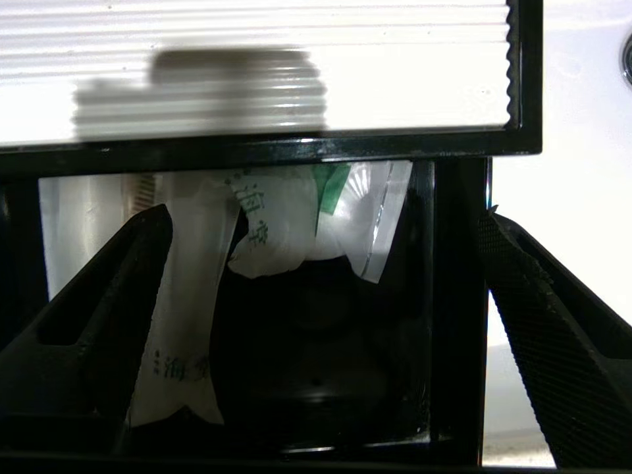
Is the surface at x=515, y=35 farther from the camera than the surface at x=604, y=197, or is it the other way around?

the surface at x=604, y=197

For the log: distance between the surface at x=570, y=58 and the surface at x=604, y=197?

approximately 0.111 m

Does the surface at x=609, y=106 appear closer to the camera than the surface at x=511, y=114 in this picture?

no

Now find how far the surface at x=515, y=35 is from the surface at x=609, y=106.

approximately 0.289 m

Please report the distance between the lens and the surface at x=309, y=147.

approximately 0.122 m

Depth-wise, which is further back, the surface at x=104, y=201 or the surface at x=570, y=58?

the surface at x=570, y=58

